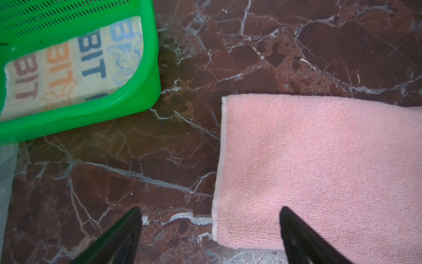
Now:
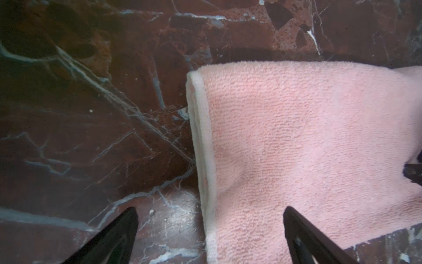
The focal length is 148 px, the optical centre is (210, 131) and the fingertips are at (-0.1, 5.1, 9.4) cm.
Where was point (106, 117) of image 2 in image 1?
[193, 135]
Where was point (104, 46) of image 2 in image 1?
[190, 105]
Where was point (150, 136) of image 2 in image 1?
[213, 141]
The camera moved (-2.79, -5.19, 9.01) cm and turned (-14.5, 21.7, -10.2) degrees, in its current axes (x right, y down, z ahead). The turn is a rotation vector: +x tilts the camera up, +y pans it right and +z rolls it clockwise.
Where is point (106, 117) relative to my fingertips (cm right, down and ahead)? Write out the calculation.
Match in image 1: (193, 135)
Lens distortion: small
Without the rotation = (193, 135) rotated by (14.5, -21.7, 10.2) degrees = (132, 85)
Parallax in y = 85 - 117 = -32 px
Pixels from centre = 85 - 131 = -46 px
Depth = (focal length * move down - pixels from centre * move ahead) / parallax = (148 * (-5.19) - (-46) * 9.01) / (-32) = (-768.12 - (-414.46)) / (-32) = -353.66 / (-32) = 11.1 cm
Right of the camera = (x - centre x) * depth / focal length = (106 - 210) * 11.1 / 148 = -7.8 cm
Down from the camera = (y - centre y) * depth / focal length = (117 - 131) * 11.1 / 148 = -1.1 cm
From the fingertips = (right, down, depth) - fingertips = (-7.8, -1.1, 11.1) - (-0.1, 5.1, 9.4) = (-7.7, -6.2, 1.7) cm
If I closed now, would that point be between the fingertips? no
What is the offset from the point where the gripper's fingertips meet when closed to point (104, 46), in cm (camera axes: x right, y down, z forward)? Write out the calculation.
Match in image 1: (190, 105)
Lens distortion: small
Without the rotation = (190, 105) rotated by (14.5, -21.7, 10.2) degrees = (132, 47)
Parallax in x = 132 - 104 = 28 px
Pixels from centre = 132 - 210 = -78 px
Depth = (focal length * move right - pixels from centre * move ahead) / parallax = (148 * (-2.79) - (-78) * 9.01) / 28 = (-412.92 - (-702.78)) / 28 = 289.86 / 28 = 10.4 cm
Right of the camera ≈ -7.4 cm
Down from the camera ≈ -5.5 cm
From the fingertips = (right, down, depth) - fingertips = (-7.4, -5.5, 10.4) - (-0.1, 5.1, 9.4) = (-7.3, -10.6, 1.0) cm
If I closed now, would that point be between the fingertips? no
